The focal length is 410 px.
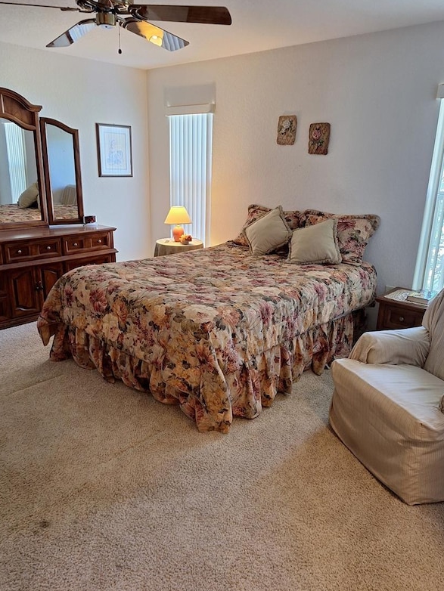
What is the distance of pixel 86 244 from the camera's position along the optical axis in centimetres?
434

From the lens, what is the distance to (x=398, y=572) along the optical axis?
5.29ft

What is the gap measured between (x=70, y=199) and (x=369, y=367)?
12.0ft

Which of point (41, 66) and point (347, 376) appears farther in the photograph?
point (41, 66)

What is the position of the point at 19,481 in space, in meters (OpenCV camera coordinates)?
(-0.98, 0.90, 1.99)

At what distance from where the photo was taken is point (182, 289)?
2.73 m

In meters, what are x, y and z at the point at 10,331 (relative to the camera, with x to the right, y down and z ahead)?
(-1.94, 0.33, 3.76)

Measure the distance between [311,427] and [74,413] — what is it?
57.3 inches

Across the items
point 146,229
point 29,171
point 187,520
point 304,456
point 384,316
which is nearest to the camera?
point 187,520

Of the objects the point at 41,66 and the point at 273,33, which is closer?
the point at 273,33

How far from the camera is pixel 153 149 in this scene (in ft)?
17.5

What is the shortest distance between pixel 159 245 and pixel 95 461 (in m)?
2.92

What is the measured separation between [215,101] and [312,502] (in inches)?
161

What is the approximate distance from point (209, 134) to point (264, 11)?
1.83 metres

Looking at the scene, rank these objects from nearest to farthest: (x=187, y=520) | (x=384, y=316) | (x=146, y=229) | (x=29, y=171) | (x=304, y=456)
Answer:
(x=187, y=520) < (x=304, y=456) < (x=384, y=316) < (x=29, y=171) < (x=146, y=229)

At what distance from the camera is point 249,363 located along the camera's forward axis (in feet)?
8.14

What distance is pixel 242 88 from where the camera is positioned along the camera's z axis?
4285 millimetres

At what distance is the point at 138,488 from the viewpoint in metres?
1.98

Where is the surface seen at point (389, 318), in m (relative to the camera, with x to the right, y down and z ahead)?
(1.29, 0.18, 3.17)

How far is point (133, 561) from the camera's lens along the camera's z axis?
1.62 metres

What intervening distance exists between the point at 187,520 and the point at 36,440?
1011 mm

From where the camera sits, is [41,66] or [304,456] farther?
[41,66]

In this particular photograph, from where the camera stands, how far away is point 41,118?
4.18m
